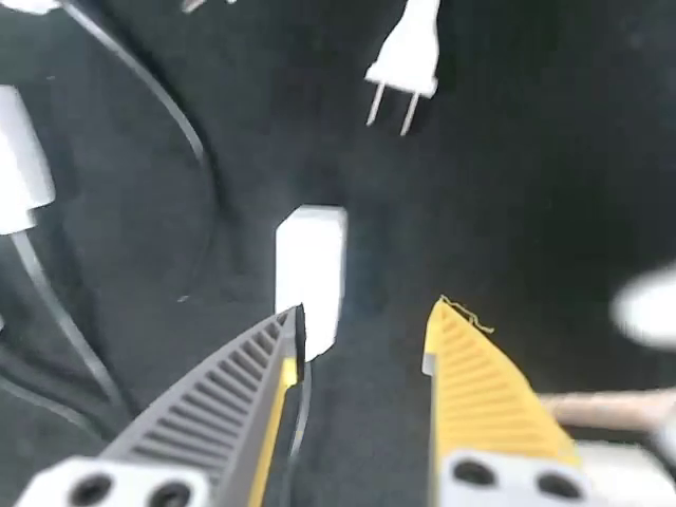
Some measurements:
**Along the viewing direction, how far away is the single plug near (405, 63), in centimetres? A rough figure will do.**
In camera coordinates, the single plug near (405, 63) has a depth of 18 cm.

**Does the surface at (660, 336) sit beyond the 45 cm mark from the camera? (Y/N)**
N

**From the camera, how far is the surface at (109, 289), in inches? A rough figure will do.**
The estimated depth of the surface at (109, 289) from the camera is 9 in.

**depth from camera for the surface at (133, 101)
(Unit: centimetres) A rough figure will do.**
The camera is separated from the surface at (133, 101) by 20 cm.

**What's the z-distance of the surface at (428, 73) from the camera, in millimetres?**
The camera sees the surface at (428, 73) at a depth of 180 mm.

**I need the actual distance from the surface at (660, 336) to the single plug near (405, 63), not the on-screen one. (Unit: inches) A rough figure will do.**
The Euclidean distance from the surface at (660, 336) to the single plug near (405, 63) measures 6 in.

